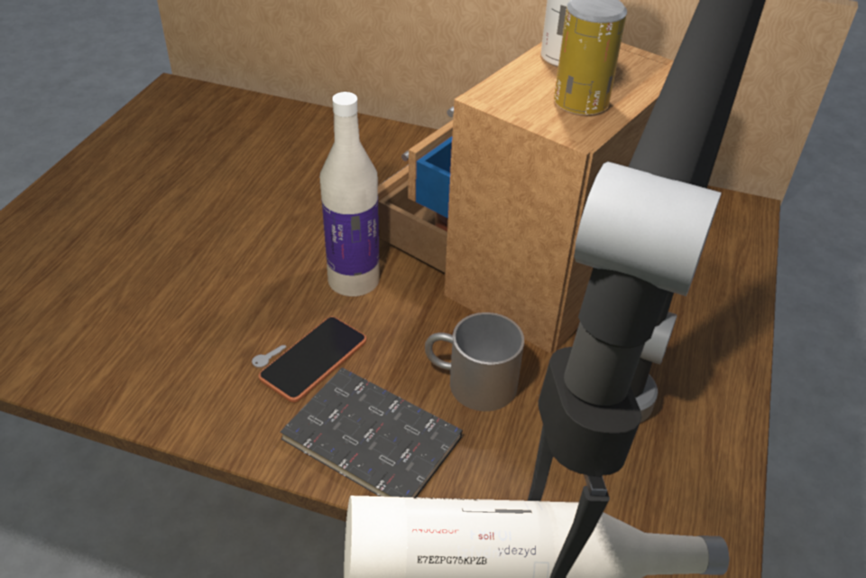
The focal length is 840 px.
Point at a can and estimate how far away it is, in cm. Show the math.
Pixel: (589, 55)
Opposite edges: (561, 52), (617, 60)
Apparent size = √((617 - 561)² + (60 - 52)²) = 57 px
Actual size ≈ 6.3 cm
Distance = focal length · actual size / apparent size = 840 · 6.3 / 57 = 92.8 cm
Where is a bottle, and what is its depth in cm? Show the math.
Pixel: (350, 206)
Opposite edges: (321, 195), (377, 192)
Apparent size = √((377 - 321)² + (195 - 192)²) = 56 px
Actual size ≈ 7.4 cm
Distance = focal length · actual size / apparent size = 840 · 7.4 / 56 = 111.0 cm
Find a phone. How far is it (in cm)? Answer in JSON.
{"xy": [312, 358], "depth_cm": 110.9}
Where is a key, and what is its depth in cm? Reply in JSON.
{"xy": [265, 358], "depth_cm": 111.3}
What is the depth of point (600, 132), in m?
0.955
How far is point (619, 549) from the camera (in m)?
0.636
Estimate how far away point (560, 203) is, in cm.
98.2
